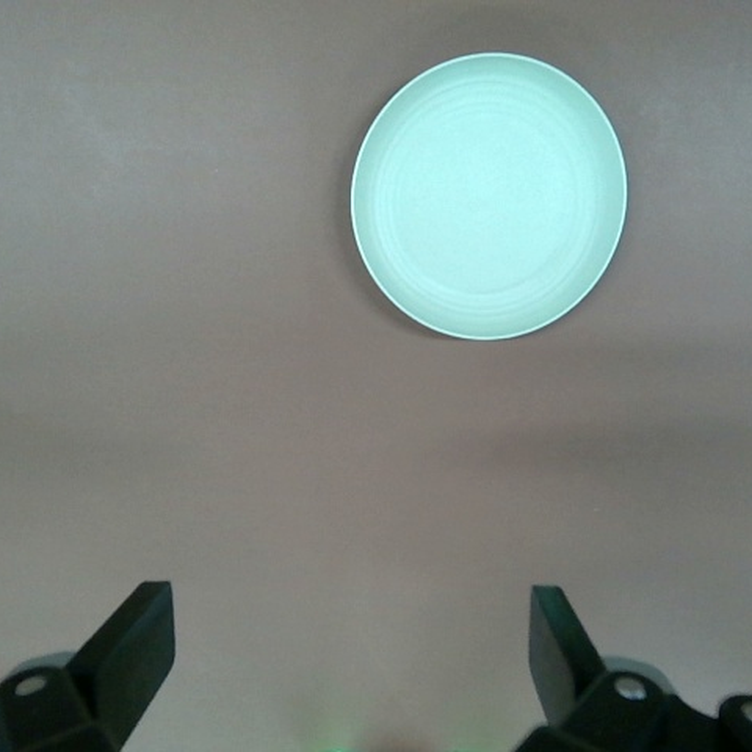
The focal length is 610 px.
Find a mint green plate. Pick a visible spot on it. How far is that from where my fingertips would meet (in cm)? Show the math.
Where the fingertips would meet: pixel (357, 599), depth ≈ 16.4 cm
Mint green plate: pixel (488, 195), depth ≈ 50.2 cm
Ahead = object depth − fingertip depth = 50.2 − 16.4 = 33.8 cm
Right of the fingertips ≈ 8.6 cm
Down from the fingertips ≈ -21.2 cm
Distance = √(ahead² + right² + down²) = √(33.8² + 8.6² + (-21.2)²) = 40.8 cm
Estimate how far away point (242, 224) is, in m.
0.515
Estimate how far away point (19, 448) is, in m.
0.564
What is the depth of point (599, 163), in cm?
49.0
